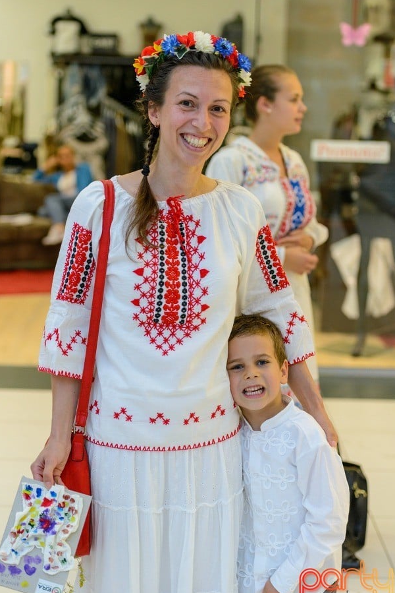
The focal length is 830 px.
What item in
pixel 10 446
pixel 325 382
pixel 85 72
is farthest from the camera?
pixel 85 72

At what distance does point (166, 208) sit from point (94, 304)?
0.78ft

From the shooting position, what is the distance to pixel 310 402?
179 centimetres

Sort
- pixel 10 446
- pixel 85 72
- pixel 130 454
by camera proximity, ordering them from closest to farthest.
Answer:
pixel 130 454 → pixel 10 446 → pixel 85 72

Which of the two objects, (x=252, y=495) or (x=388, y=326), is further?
(x=388, y=326)

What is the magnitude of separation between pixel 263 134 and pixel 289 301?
1053 mm

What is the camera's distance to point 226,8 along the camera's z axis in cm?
556

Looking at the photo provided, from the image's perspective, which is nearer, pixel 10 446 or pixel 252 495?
pixel 252 495

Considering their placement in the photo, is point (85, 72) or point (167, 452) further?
point (85, 72)

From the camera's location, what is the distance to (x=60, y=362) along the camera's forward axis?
160 cm

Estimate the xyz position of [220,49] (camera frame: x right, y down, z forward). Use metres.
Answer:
(0.04, -0.48, 1.61)

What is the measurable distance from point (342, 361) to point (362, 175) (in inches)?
46.4

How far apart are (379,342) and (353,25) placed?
6.54 feet

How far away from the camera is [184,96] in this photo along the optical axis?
1580mm

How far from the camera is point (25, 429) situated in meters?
3.87

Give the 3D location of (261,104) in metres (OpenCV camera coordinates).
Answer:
(0.21, -0.63, 2.71)

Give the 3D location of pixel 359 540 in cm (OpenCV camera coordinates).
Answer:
(53, 81, 273)

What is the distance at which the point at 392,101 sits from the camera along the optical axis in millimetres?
5031

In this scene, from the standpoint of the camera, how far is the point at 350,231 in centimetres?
528

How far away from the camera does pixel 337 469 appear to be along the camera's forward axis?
5.51ft

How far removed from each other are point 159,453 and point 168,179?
1.77ft

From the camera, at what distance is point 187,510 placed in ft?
5.34

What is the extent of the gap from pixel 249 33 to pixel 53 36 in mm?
2436
